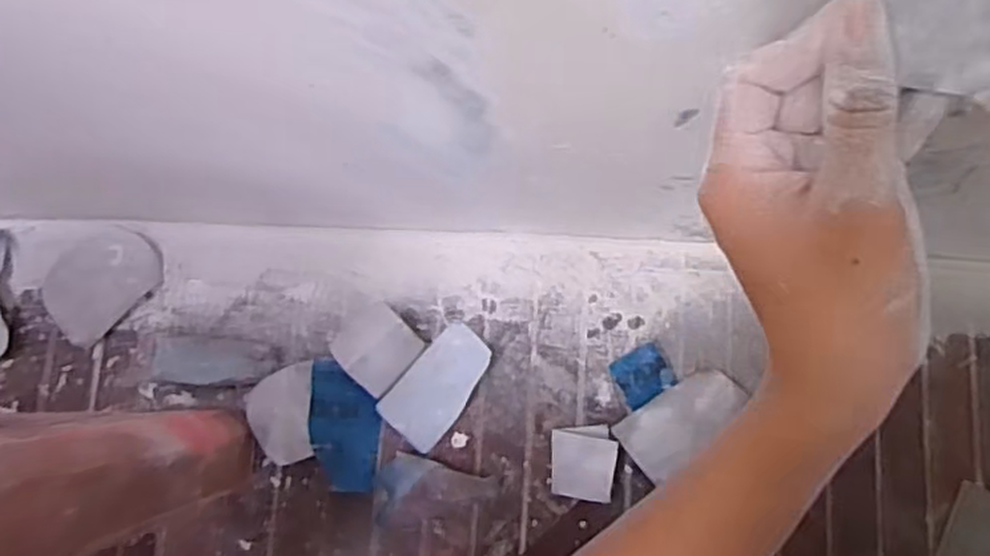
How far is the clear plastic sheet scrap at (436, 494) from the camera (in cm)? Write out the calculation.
Edges: (375, 495), (496, 478)
Real size ~ 9.6 cm
Size in pixels = sqrt((496 - 375)**2 + (495 - 478)**2) = 122 px
Focal length ~ 780 px
Distance = focal length * real size / size in pixels = 780 * 9.6 / 122 = 61.4 cm
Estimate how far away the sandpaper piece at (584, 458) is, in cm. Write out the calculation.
Edges: (588, 425), (588, 501)
Real size ~ 6.0 cm
Size in pixels = 501 - 425 = 76 px
Distance = focal length * real size / size in pixels = 780 * 6.0 / 76 = 61.6 cm
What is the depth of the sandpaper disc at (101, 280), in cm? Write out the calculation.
Edges: (56, 326), (150, 240)
Real size ~ 10.6 cm
Size in pixels = sqrt((150 - 56)**2 + (326 - 240)**2) = 127 px
Distance = focal length * real size / size in pixels = 780 * 10.6 / 127 = 65.1 cm
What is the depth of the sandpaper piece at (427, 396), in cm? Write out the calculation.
Edges: (481, 339), (397, 432)
Real size ~ 10.3 cm
Size in pixels = sqrt((481 - 397)**2 + (432 - 339)**2) = 125 px
Distance = focal length * real size / size in pixels = 780 * 10.3 / 125 = 64.3 cm
